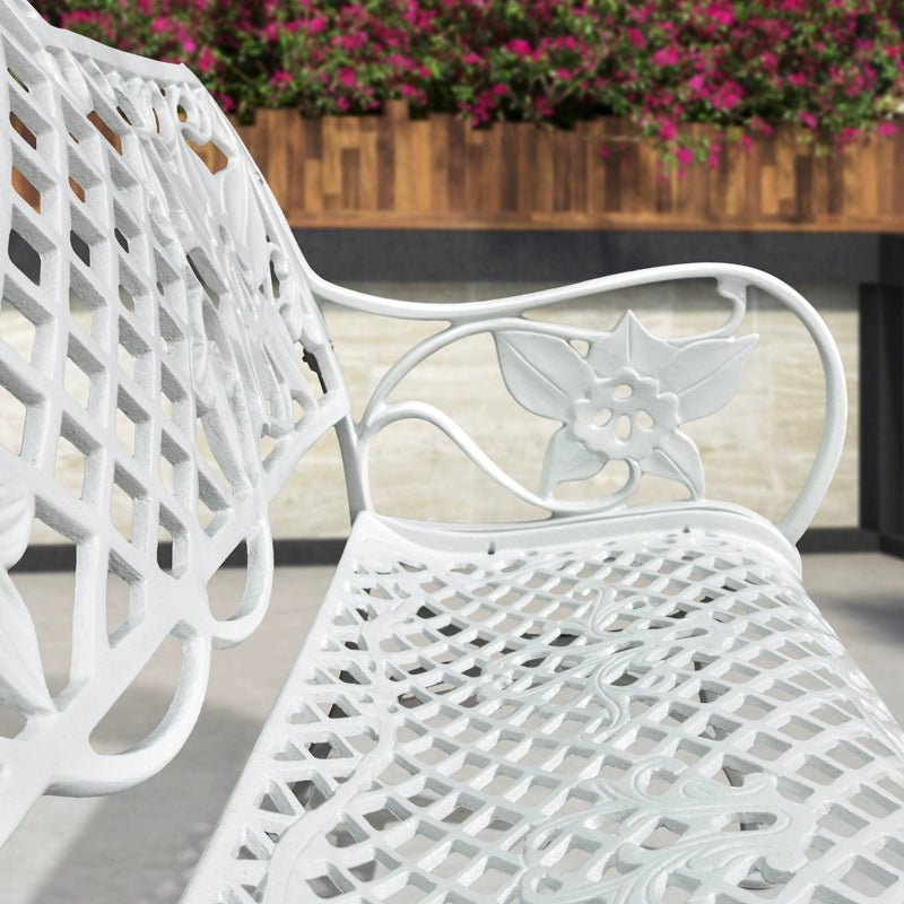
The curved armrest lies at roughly 1.52 metres from the camera.
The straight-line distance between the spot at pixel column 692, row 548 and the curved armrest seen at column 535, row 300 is 0.26 metres.
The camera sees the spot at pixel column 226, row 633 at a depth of 1.09 metres.
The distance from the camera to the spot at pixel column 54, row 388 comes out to 0.97 metres.
